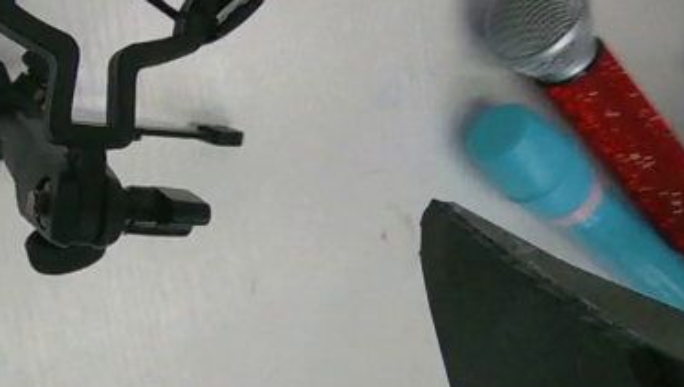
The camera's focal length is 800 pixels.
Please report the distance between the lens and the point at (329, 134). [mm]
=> It's about 409 mm away.
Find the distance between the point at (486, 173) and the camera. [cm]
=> It's roughly 43.6 cm from the lens.
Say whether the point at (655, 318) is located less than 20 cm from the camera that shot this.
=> Yes.
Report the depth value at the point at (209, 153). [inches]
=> The camera is 15.0 in from the point at (209, 153).
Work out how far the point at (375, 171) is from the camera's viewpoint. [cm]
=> Maybe 42.7 cm.
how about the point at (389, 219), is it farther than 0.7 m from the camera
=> No.
